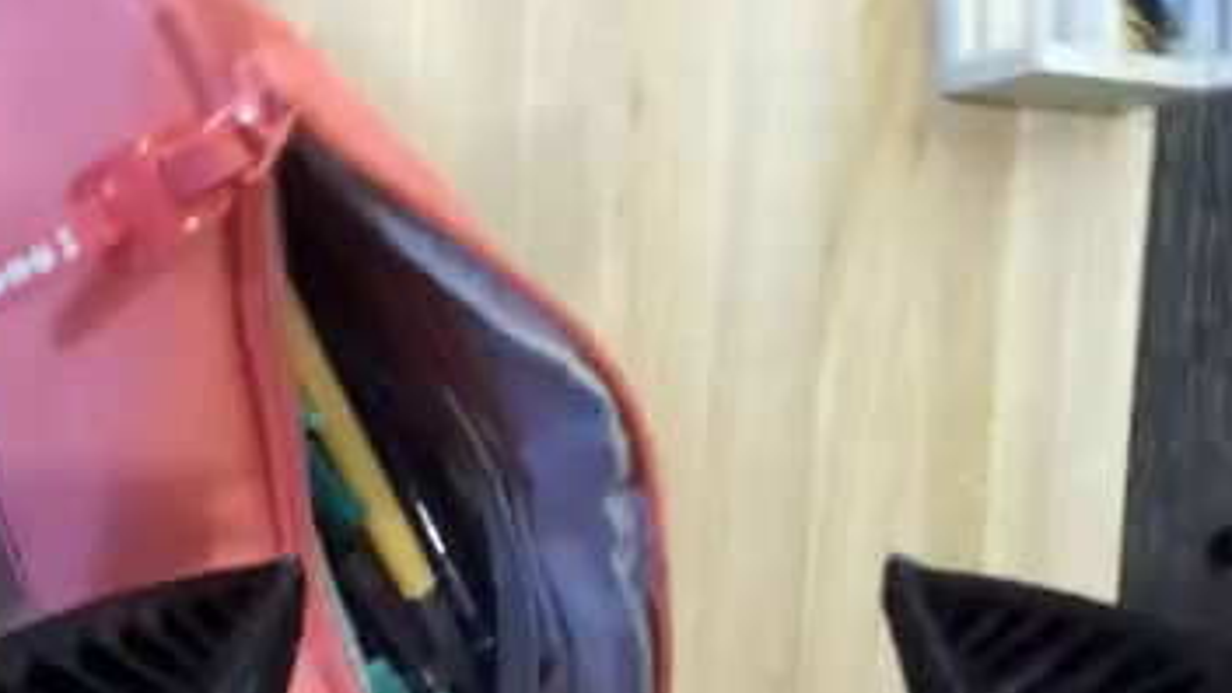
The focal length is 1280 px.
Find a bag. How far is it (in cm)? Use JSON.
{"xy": [166, 232], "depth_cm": 21.8}
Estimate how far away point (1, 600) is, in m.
0.286
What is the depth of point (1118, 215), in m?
0.511
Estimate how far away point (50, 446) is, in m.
0.239
